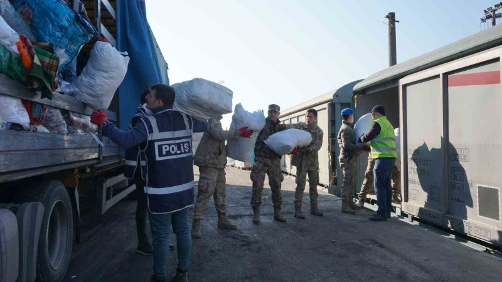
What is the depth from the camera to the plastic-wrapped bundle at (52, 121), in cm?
269.0
